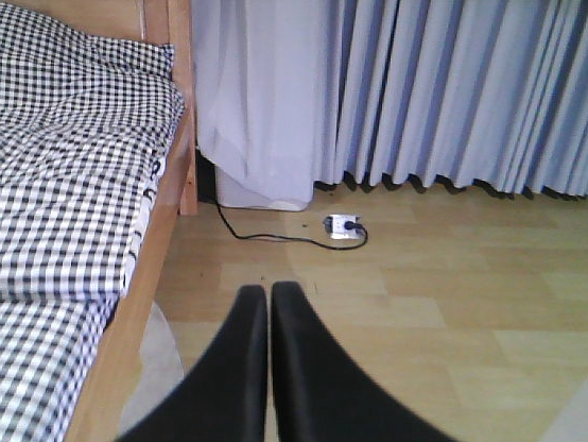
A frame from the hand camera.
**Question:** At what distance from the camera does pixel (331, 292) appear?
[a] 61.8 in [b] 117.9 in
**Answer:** a

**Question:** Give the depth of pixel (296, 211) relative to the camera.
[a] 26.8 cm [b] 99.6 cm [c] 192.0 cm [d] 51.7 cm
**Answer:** c

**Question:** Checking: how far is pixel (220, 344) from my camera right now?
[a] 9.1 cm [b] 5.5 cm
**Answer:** a

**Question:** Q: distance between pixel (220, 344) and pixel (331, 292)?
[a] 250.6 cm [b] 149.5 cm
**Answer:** b

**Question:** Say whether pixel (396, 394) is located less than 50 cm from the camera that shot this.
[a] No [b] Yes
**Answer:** a

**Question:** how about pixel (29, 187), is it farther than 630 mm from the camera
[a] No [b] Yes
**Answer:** b

